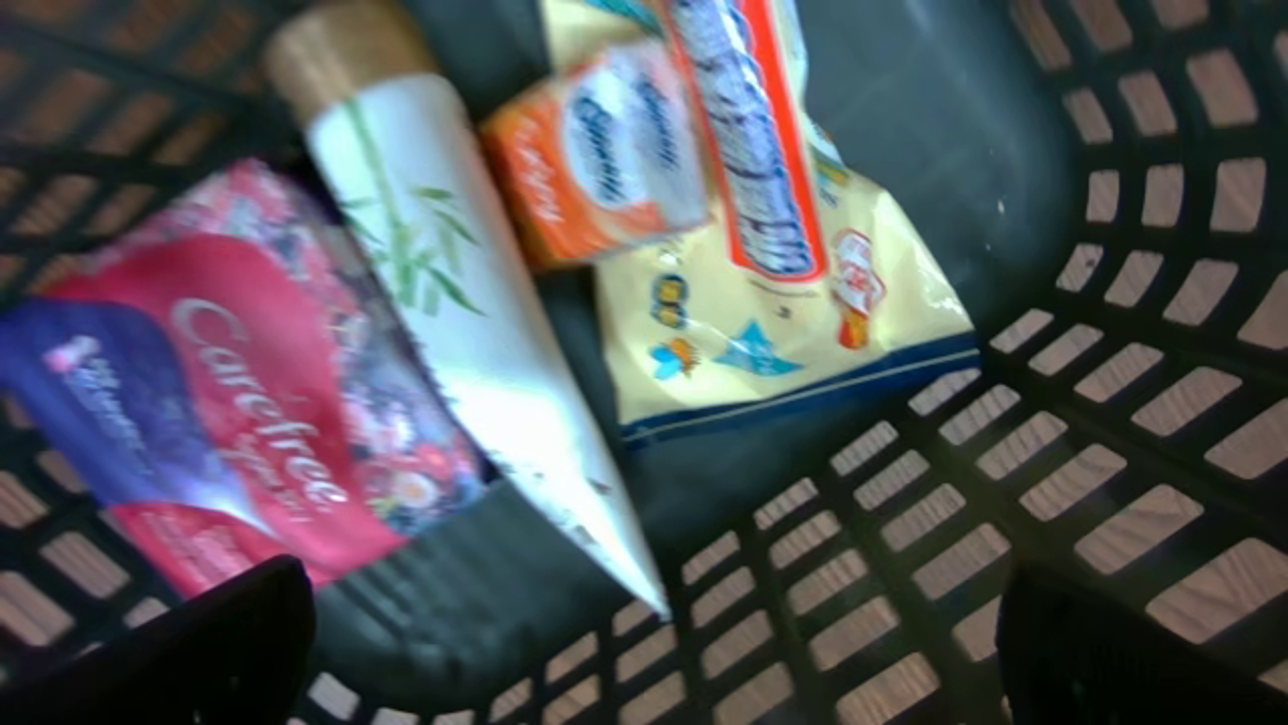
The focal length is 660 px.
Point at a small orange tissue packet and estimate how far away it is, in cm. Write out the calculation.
Location: (588, 141)
Endpoints: (570, 73), (624, 246)
Apparent size = sqrt((624 - 570)^2 + (246 - 73)^2) = 181 px
Real size ≈ 5.3 cm
Distance = focal length * real size / apparent size = 660 * 5.3 / 181 = 19.3 cm
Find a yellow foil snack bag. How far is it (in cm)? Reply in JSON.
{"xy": [789, 309], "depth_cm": 22.3}
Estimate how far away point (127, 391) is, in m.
0.199
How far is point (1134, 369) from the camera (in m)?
0.189
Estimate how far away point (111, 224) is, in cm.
22.2
